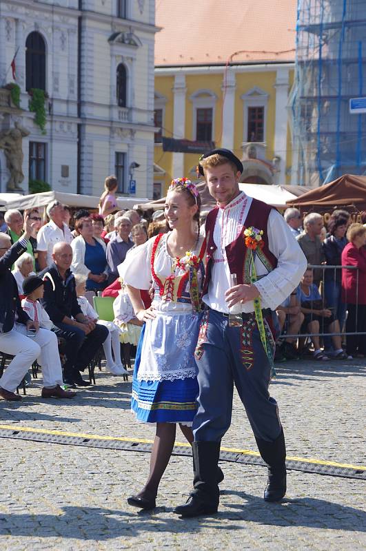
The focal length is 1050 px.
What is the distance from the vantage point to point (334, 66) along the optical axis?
35.8 m

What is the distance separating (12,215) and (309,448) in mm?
6430

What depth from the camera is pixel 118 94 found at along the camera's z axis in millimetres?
48938

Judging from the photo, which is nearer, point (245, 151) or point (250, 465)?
point (250, 465)

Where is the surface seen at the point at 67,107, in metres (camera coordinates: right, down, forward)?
(-5.05, -7.39, 46.12)

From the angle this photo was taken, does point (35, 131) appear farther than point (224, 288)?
Yes

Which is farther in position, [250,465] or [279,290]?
[250,465]

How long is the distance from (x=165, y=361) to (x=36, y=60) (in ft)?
133

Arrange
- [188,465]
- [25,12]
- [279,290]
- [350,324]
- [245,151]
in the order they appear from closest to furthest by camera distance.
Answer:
[279,290]
[188,465]
[350,324]
[25,12]
[245,151]

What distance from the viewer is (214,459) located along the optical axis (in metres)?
5.59

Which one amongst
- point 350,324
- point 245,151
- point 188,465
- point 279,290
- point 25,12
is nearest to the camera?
point 279,290

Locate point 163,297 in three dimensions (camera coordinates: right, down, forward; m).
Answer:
(-0.11, 0.12, 5.87)

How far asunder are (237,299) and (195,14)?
2253 inches

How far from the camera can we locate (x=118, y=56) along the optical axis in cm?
4850

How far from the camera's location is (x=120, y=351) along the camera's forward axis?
11.3 meters

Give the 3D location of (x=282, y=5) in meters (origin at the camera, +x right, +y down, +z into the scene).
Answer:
(5.53, -15.02, 58.56)

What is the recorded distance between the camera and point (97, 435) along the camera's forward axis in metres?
7.69

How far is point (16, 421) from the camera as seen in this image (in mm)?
8391

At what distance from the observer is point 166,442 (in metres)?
5.74

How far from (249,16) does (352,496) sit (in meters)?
55.5

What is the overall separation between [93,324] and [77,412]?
6.74ft

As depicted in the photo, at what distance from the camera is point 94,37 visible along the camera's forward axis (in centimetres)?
4666

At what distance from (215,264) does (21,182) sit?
127 ft
